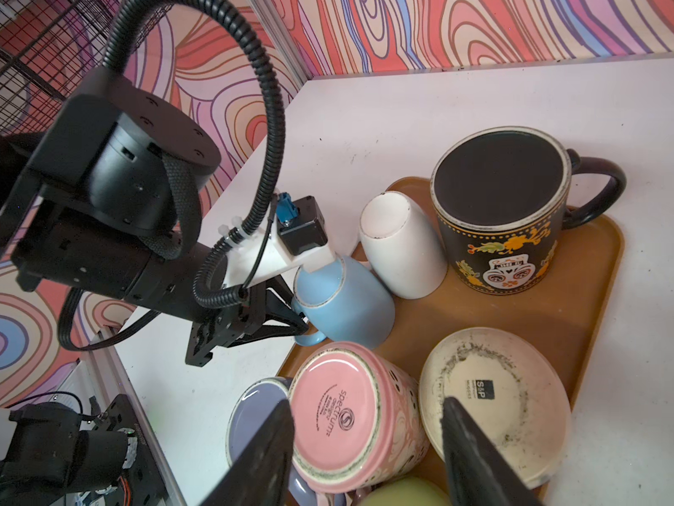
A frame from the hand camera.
To push the cream mug near [494, 393] toward the light blue mug near [346, 302], should I put my hand on the left or right side of the cream mug near [494, 393], as seen from the camera?
Right.

Judging by the camera image, is 'the gripper is not to the left of the cream mug near [494, 393]' true or false?
False.

Would the camera flash's light be stronger by the time it reached the light blue mug near [346, 302] than at the cream mug near [494, 393]?
No.

Sweeping your gaze down the frame from its upper edge, which would you notice first, the light blue mug near [346, 302] or the pink mug near [346, 415]?
The light blue mug.

